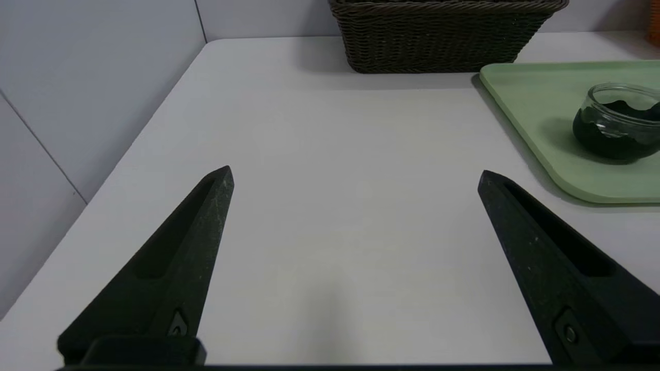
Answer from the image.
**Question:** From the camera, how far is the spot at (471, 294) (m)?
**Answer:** 0.227 m, roughly.

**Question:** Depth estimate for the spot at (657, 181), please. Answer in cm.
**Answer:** I'd say 29.8 cm.

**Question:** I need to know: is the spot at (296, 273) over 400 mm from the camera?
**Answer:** no

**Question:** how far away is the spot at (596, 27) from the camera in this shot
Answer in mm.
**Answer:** I'd say 586 mm.

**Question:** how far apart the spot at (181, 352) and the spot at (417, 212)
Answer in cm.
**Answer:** They're about 24.7 cm apart.

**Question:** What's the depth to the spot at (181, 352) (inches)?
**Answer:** 2.3 in or so.

